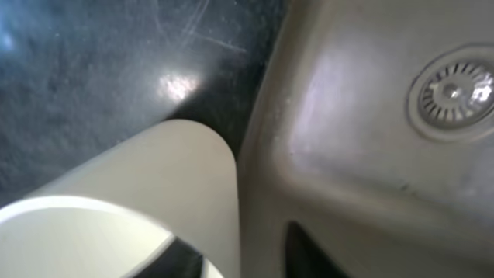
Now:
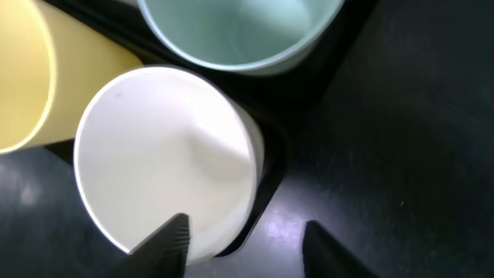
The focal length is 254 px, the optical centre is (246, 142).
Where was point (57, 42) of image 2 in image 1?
out of view
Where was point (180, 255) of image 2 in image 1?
on the gripper
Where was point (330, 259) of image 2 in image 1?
on the gripper
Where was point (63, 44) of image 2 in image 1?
out of view
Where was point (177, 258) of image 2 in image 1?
on the gripper
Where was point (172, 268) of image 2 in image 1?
on the gripper
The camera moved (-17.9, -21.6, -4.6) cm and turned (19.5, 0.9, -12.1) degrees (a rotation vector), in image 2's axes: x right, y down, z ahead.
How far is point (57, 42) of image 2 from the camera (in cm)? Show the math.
Same point in image 1: out of view, so can't triangulate
Depth by eye ≈ 11.3 cm
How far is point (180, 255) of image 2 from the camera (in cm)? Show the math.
Same point in image 1: it moves with the camera, so can't triangulate
Depth by eye ≈ 9.1 cm
